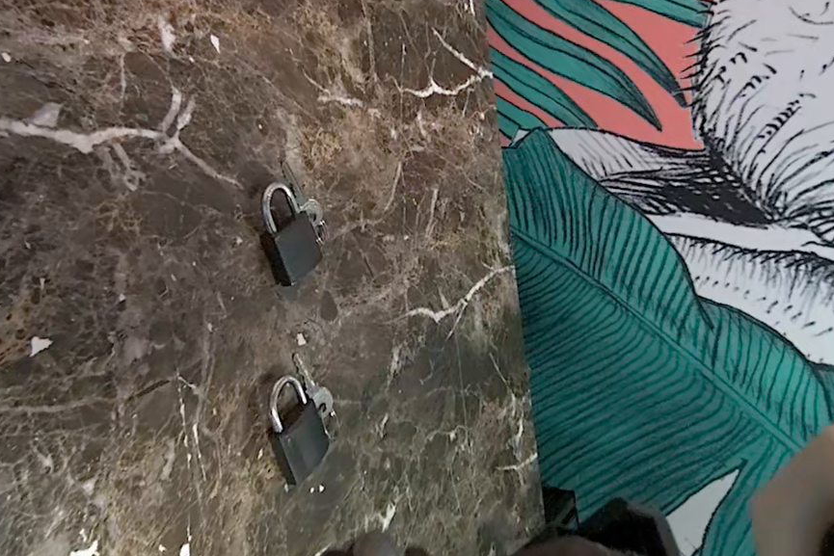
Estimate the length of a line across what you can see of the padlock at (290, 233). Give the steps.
Actual size ~ 5.3 cm
Edges: (284, 184), (296, 283)
Size in the image = sqrt((296 - 284)**2 + (283 - 184)**2) = 100 px
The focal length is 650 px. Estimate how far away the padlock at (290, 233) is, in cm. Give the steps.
Depth = focal length * actual size / size in the image = 650 * 5.3 / 100 = 34.5 cm
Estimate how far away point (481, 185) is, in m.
0.585
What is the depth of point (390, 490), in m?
0.421
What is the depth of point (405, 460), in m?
0.438
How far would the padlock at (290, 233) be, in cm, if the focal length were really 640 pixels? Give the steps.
Depth = focal length * actual size / size in the image = 640 * 5.3 / 100 = 33.9 cm
